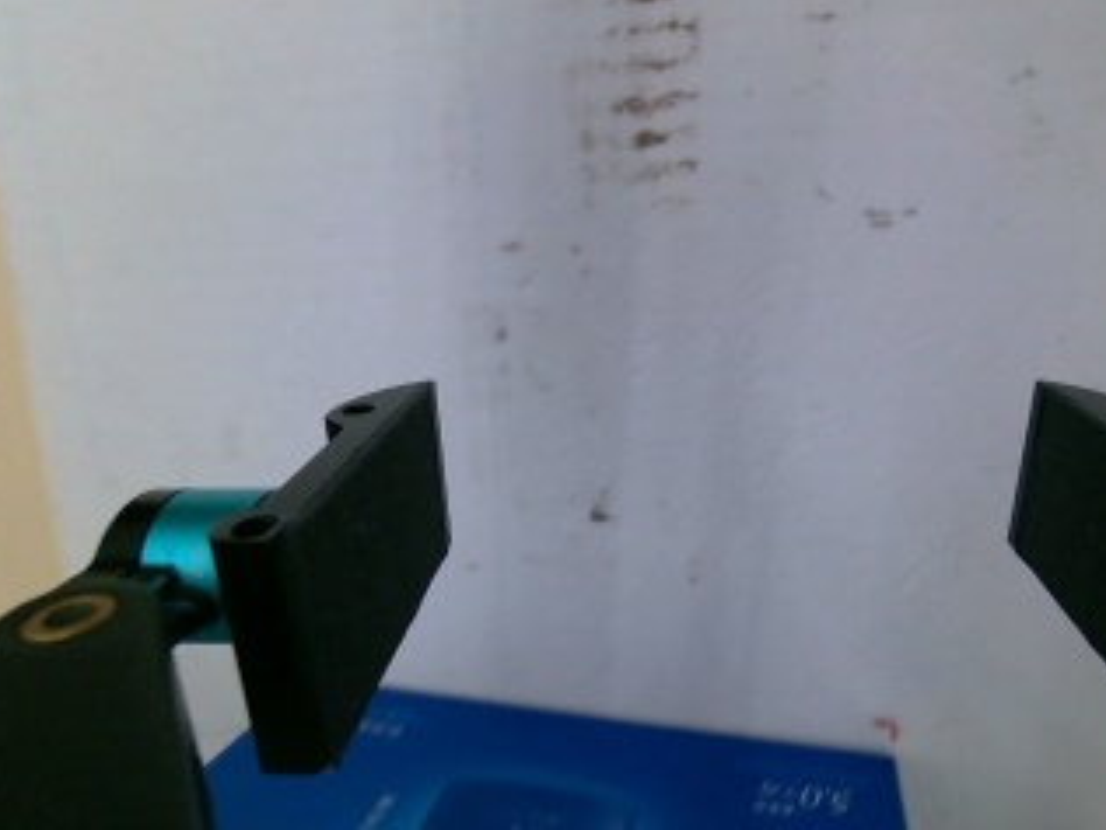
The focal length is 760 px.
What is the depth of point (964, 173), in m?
0.24
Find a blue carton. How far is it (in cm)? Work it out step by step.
Location: (456, 765)
Endpoints: (215, 759), (890, 759)
Apparent size = 890 - 215 = 675 px
True size ~ 24.9 cm
Distance from the camera = focal length * true size / apparent size = 760 * 24.9 / 675 = 28.0 cm
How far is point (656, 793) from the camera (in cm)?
26.3
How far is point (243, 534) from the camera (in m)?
0.07
